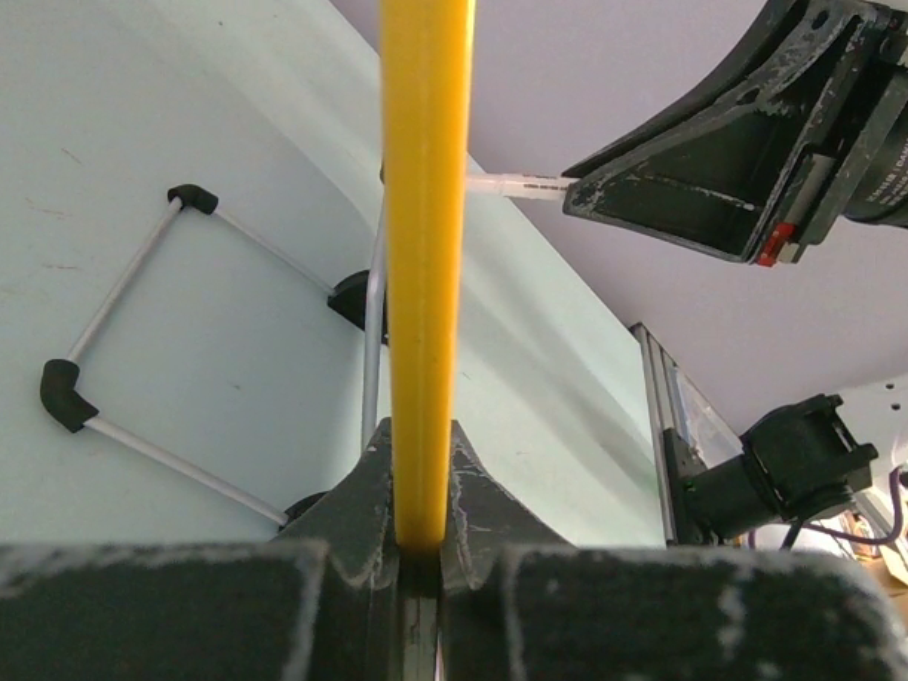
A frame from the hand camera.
Input: For this image, determine the depth of the yellow strip.
Output: 4.9 centimeters
